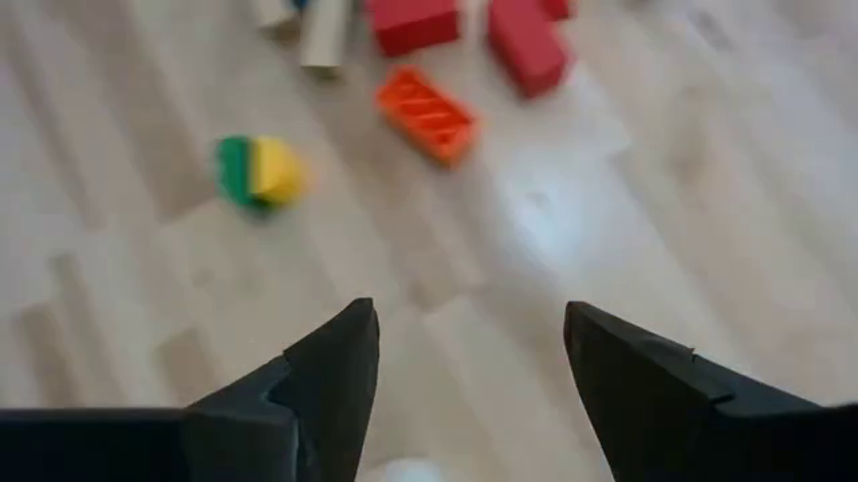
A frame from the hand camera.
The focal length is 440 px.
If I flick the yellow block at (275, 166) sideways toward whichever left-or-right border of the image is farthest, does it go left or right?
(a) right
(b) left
a
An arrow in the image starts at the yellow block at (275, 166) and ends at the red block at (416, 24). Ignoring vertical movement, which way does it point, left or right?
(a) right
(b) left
a
